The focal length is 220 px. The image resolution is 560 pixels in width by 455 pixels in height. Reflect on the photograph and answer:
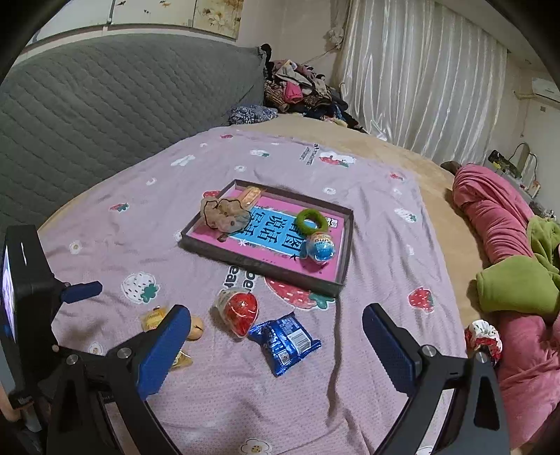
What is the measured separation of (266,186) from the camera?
512 mm

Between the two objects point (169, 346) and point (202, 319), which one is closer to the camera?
point (169, 346)

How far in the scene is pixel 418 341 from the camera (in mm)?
268

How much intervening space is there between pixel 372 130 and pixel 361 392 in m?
2.442

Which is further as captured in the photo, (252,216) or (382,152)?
(382,152)

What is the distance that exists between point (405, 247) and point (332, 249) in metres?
0.219

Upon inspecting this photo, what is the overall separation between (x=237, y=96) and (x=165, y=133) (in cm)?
66.2

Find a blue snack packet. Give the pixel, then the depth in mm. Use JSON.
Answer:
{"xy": [284, 342], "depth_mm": 244}

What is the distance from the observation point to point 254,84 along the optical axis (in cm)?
128.5

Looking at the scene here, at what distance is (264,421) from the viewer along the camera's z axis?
0.601 feet

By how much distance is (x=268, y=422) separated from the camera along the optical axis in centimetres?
18.3

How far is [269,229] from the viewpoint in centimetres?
44.2

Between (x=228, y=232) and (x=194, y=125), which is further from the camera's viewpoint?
(x=194, y=125)

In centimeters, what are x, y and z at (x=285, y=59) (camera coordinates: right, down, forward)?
(7.0, -180.0, 151.1)

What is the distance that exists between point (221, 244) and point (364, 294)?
0.277 meters

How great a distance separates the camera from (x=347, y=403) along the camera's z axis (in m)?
0.198

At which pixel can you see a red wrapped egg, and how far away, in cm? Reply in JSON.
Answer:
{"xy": [238, 309], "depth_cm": 25.3}

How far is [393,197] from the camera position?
0.600 m

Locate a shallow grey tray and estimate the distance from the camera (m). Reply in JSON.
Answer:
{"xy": [260, 266], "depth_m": 0.352}

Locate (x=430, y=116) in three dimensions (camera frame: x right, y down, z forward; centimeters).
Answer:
(178.0, -150.0, 170.4)
